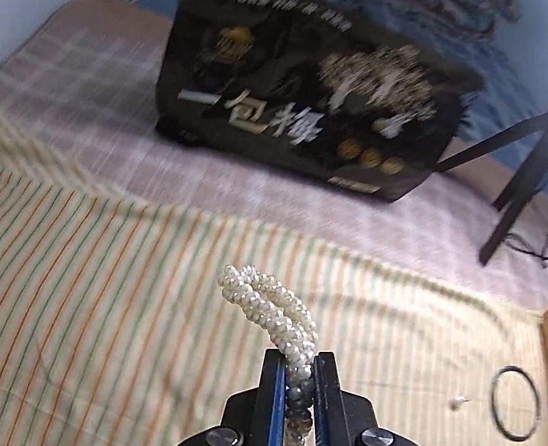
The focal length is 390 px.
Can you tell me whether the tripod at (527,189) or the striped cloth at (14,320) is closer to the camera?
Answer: striped cloth
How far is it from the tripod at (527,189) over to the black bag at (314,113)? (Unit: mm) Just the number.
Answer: 227
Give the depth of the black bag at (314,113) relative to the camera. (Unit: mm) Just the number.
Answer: 289
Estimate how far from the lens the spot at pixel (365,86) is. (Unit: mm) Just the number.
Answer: 270
